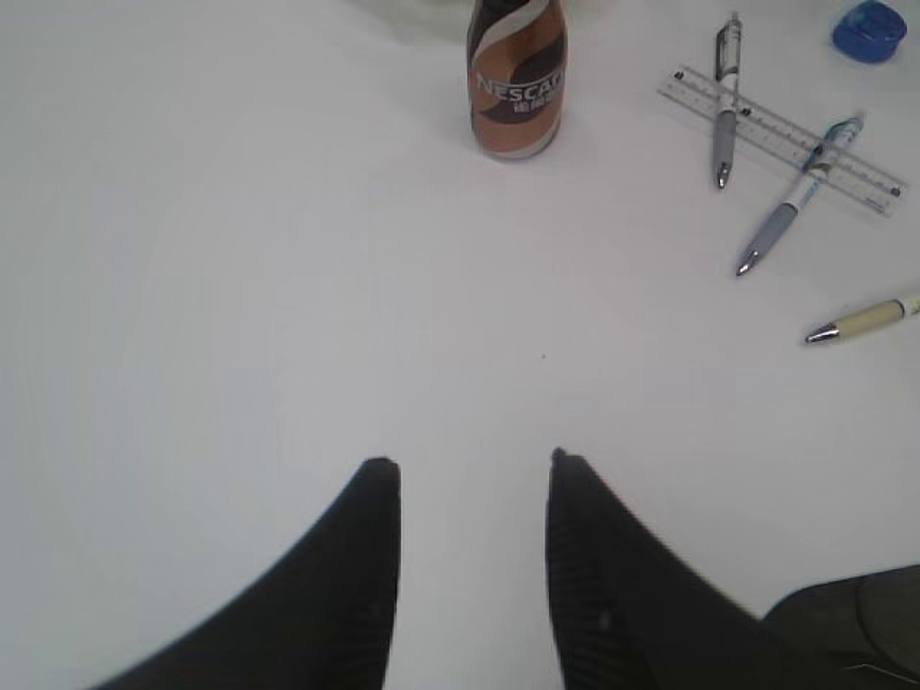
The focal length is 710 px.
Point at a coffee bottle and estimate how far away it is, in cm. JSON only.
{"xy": [515, 81], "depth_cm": 39.5}
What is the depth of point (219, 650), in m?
0.067
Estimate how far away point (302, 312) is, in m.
0.421
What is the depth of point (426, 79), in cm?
49.4
